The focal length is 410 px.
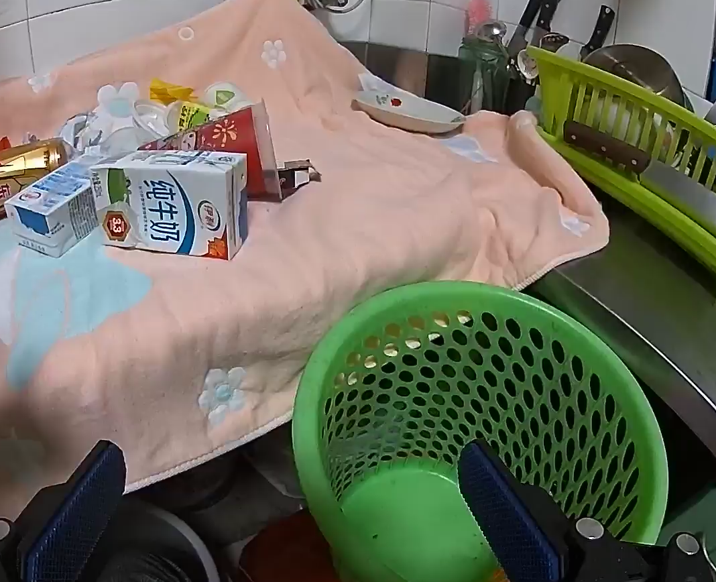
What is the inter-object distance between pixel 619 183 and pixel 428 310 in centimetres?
32.2

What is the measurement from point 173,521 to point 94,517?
1.931 feet

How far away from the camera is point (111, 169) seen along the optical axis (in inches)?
9.13

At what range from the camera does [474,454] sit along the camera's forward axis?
0.338 ft

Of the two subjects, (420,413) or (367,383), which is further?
(420,413)

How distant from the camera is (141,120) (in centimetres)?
41.8

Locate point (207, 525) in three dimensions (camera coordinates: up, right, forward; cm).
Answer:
(-47.9, -29.4, 70.5)

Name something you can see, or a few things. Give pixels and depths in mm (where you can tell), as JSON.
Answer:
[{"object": "lime dish rack", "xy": [659, 160]}, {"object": "green perforated basket", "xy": [478, 408], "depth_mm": 395}, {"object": "red cup", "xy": [223, 140], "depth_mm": 292}, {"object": "larger green-and-white milk carton", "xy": [173, 207], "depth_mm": 247}, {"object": "peach towel", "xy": [357, 247], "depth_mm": 294}, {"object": "small blue milk carton", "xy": [55, 210], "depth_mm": 238}]

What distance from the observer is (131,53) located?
48.6 cm

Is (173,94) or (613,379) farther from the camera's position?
(173,94)

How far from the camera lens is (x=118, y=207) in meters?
0.251

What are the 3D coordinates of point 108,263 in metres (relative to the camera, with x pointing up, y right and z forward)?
(0.023, -0.172, 0.250)

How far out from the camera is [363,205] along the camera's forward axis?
13.41 inches

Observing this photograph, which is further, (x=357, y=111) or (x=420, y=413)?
(x=357, y=111)

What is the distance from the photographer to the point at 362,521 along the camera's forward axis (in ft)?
1.291

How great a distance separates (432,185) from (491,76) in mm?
440

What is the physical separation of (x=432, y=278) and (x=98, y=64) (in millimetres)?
559

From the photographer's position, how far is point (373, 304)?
0.980 ft
